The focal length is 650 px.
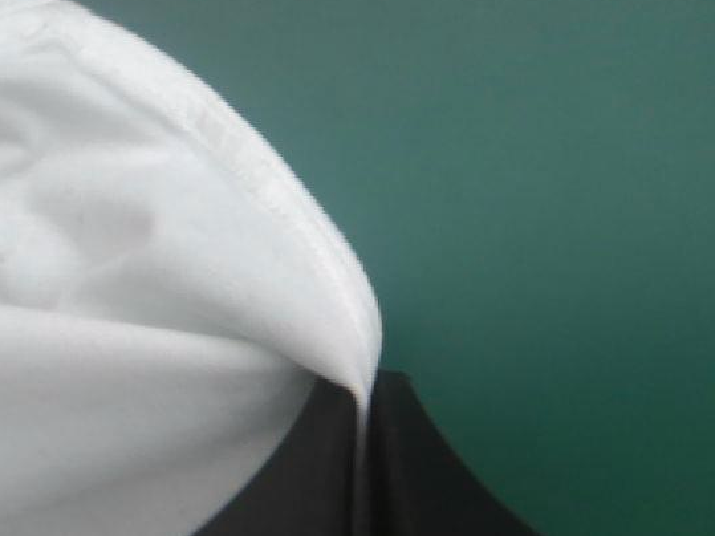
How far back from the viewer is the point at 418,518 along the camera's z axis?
7.5 cm

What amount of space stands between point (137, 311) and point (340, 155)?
0.06 metres

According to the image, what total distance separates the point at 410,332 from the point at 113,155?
0.08 m

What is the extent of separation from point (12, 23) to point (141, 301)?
0.07 m

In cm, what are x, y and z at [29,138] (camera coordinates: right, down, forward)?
(-7.0, -2.8, 14.0)

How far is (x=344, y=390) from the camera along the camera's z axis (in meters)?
0.11

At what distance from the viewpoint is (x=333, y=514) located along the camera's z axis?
7.7 cm

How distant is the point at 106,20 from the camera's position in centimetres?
15.3

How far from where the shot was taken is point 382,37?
0.534 ft

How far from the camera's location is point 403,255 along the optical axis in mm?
166

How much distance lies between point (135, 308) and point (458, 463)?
0.248 feet

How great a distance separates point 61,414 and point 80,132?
0.06 meters

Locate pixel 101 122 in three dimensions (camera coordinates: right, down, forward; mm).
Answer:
(-54, -31, 139)

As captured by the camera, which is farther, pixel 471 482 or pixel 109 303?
pixel 109 303

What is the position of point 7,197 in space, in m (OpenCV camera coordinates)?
(-0.074, -0.015, 0.140)

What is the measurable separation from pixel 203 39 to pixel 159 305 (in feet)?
0.23

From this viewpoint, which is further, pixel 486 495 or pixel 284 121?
pixel 284 121

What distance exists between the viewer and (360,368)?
12.0cm

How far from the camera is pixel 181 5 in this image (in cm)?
15.8

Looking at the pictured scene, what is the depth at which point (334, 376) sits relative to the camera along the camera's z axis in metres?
0.11
